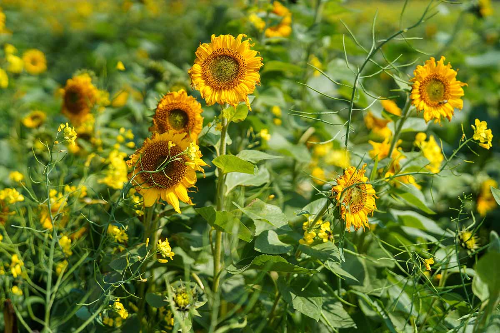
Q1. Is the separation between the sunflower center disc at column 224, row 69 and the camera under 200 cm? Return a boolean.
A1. true

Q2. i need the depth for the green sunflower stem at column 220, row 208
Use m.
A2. About 0.997 m from the camera.

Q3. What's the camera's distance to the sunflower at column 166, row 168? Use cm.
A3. Approximately 95.3 cm.

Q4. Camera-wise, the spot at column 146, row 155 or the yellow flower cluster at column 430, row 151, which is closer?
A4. the spot at column 146, row 155

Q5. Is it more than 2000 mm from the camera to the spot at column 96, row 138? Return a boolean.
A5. false

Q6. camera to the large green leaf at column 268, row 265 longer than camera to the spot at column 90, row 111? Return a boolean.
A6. false

